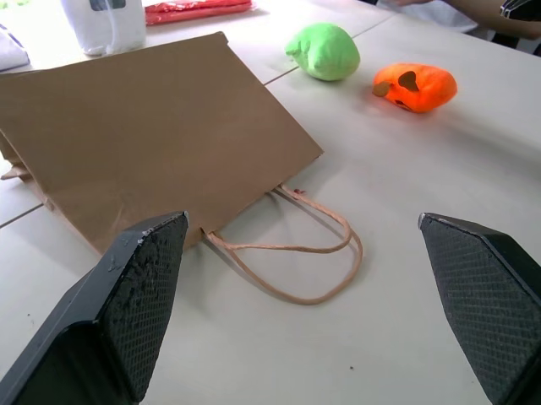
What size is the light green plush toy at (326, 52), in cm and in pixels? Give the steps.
True size ≈ 7.9 cm
Endpoints: (303, 30), (349, 75)
Apparent size = √((349 − 303)² + (75 − 30)²) = 64 px
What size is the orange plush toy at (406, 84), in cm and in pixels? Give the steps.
True size ≈ 9.0 cm
Endpoints: (374, 78), (453, 95)
Apparent size = √((453 − 374)² + (95 − 78)²) = 81 px
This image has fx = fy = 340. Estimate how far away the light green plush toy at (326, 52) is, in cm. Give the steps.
Depth = focal length × true size ÷ apparent size = 340 × 7.9 ÷ 64 = 42.0 cm
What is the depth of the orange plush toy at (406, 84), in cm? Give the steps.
Depth = focal length × true size ÷ apparent size = 340 × 9.0 ÷ 81 = 37.8 cm
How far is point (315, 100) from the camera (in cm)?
38.8
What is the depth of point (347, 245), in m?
0.24
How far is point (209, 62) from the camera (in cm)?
29.3
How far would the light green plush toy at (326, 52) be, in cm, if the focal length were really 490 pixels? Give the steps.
Depth = focal length × true size ÷ apparent size = 490 × 7.9 ÷ 64 = 60.5 cm
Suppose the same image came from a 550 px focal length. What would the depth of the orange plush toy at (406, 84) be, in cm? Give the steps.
Depth = focal length × true size ÷ apparent size = 550 × 9.0 ÷ 81 = 61.1 cm
